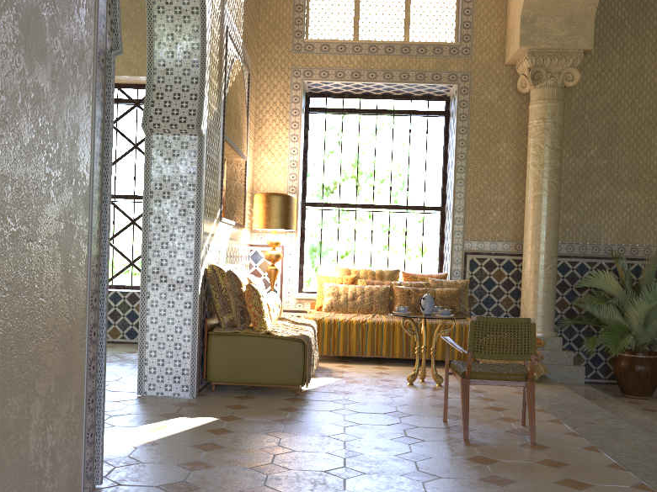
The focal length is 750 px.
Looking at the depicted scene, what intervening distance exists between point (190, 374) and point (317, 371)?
300cm

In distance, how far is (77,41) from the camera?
4689 millimetres

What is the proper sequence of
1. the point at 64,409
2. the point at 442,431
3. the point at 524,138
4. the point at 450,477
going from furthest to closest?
the point at 524,138 → the point at 442,431 → the point at 450,477 → the point at 64,409

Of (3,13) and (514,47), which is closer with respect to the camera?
(3,13)

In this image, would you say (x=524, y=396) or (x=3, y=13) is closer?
(x=3, y=13)

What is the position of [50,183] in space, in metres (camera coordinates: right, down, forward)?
(-1.62, -0.36, 4.31)

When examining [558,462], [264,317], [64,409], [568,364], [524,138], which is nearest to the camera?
[64,409]

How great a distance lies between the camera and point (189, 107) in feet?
28.5

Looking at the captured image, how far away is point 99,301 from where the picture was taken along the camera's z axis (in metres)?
5.24

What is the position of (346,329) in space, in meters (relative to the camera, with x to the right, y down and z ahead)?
(0.30, 1.39, 12.34)

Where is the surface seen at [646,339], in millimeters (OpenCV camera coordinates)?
(4994, 1474, 11809)

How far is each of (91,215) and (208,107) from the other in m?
4.37

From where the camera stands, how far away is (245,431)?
282 inches

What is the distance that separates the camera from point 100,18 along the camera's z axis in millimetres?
5105

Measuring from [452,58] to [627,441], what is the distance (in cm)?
832

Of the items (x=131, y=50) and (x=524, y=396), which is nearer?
(x=524, y=396)

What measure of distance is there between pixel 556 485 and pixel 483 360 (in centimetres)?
563

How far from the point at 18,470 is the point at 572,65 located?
37.1 feet

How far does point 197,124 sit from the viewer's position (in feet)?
28.2

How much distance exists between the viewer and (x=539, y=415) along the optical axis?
8524 millimetres

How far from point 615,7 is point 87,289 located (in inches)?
470

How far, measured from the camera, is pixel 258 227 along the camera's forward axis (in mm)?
12706

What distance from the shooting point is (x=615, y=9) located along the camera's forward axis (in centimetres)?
1371
